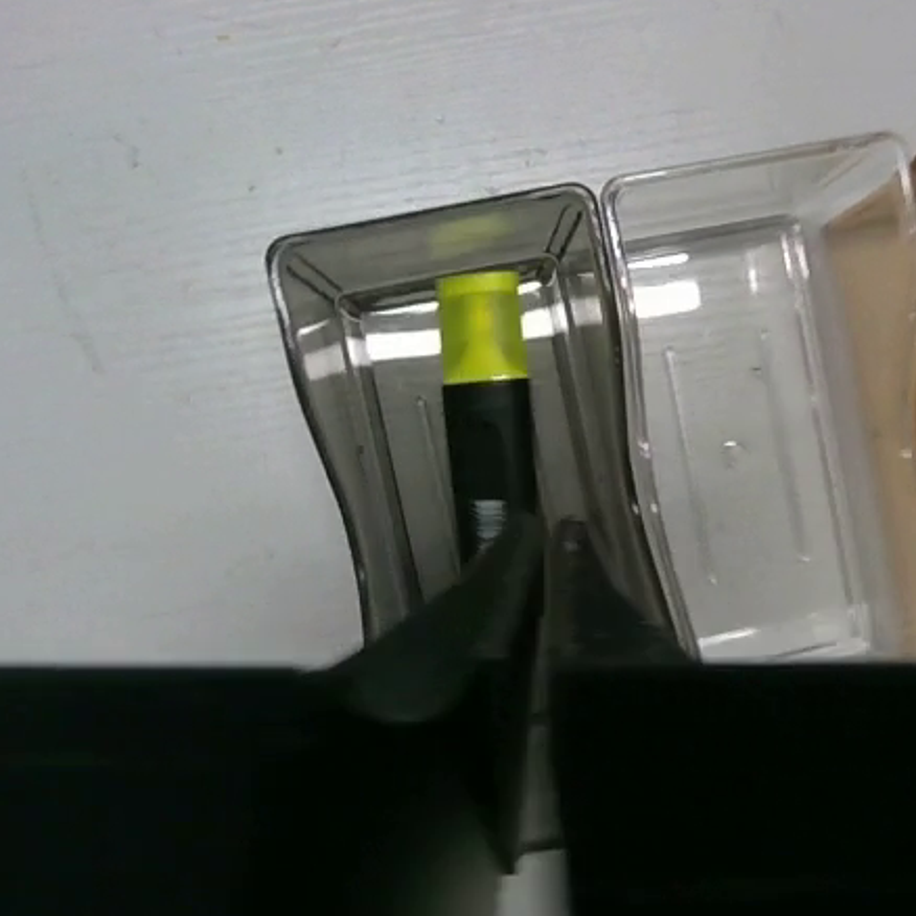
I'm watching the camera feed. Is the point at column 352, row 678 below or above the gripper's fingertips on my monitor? Below.
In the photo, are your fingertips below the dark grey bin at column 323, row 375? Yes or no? Yes.
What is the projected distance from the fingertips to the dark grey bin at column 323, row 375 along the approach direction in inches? ~2.7 inches.
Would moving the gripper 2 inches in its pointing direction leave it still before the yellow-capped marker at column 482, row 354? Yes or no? Yes.
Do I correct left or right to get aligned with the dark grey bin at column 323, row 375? Left.
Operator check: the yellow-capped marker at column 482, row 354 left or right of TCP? Left.
